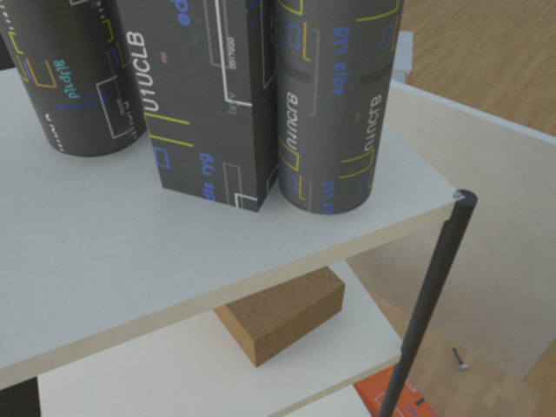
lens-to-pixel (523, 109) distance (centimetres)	272.4
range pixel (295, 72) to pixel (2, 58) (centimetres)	76.7
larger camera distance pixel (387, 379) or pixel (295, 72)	pixel (387, 379)
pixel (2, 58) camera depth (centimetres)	78.7
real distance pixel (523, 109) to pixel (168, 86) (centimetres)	293.4
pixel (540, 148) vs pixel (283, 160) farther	pixel (540, 148)
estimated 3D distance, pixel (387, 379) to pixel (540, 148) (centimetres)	44.4
